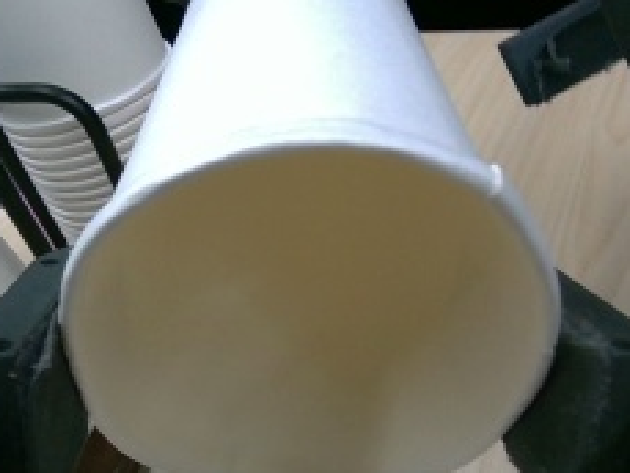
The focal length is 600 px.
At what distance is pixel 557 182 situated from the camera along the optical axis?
0.30 metres

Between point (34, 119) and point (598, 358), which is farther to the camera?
point (34, 119)

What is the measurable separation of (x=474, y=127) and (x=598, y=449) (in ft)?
0.96

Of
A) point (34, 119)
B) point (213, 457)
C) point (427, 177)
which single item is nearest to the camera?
point (427, 177)

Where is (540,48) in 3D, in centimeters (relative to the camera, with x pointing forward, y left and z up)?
(20.1, -7.1, 6.0)

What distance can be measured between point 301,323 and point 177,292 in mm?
14

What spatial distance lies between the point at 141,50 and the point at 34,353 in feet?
0.55

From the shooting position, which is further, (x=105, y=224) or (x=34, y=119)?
(x=34, y=119)

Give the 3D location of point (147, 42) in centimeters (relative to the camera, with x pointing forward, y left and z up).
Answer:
(21.2, 6.1, 7.1)

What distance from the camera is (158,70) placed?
8.48 inches

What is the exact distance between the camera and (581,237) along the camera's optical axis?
27.0 cm

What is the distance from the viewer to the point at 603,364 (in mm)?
68

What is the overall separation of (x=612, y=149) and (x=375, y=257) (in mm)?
288

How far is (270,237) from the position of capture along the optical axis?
0.06 meters

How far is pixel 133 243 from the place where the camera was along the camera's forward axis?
0.06 metres

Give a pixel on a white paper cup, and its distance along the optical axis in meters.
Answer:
[298,185], 0.057 meters

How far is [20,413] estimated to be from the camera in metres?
0.06

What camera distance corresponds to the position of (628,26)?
13.4 centimetres
